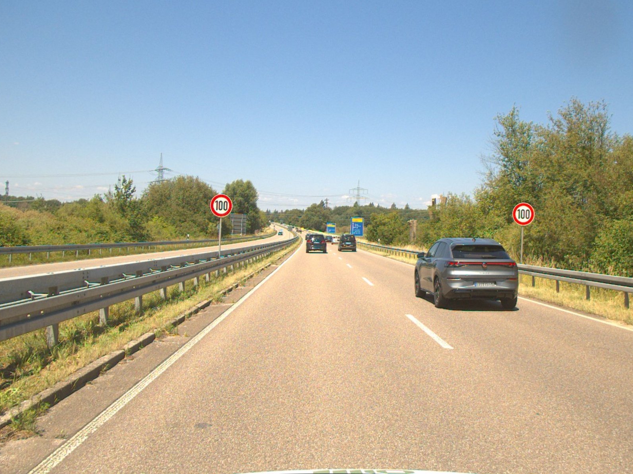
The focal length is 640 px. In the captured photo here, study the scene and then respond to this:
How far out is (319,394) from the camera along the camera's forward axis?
6.21m

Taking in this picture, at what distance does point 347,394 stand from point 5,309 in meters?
4.11

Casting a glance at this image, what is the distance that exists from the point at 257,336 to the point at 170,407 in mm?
4007

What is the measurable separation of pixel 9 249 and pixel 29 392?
24896 millimetres

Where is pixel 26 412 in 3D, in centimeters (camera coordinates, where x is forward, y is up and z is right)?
(496, -128, -223)

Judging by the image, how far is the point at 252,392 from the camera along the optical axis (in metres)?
6.24

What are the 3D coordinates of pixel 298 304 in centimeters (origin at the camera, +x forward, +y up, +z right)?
(1453, -146, -42)

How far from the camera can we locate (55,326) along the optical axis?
8.17m

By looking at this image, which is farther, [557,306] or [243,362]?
[557,306]

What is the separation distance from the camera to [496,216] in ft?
126

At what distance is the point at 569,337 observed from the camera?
32.6ft

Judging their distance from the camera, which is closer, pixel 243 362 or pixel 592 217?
pixel 243 362

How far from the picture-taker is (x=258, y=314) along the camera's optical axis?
41.0ft

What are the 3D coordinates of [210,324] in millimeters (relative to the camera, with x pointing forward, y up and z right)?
(11282, -1459, -1869)

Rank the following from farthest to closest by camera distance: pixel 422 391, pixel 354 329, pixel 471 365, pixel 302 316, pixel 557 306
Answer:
pixel 557 306 → pixel 302 316 → pixel 354 329 → pixel 471 365 → pixel 422 391

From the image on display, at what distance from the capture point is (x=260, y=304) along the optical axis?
14.3 metres

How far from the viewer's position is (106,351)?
7.54 m

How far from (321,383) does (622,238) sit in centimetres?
1679

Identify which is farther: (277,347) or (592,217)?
(592,217)

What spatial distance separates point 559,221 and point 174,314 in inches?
764

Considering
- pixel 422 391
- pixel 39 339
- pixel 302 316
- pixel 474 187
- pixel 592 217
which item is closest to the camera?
pixel 422 391

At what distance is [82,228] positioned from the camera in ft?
158

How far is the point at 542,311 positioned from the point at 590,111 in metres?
17.3
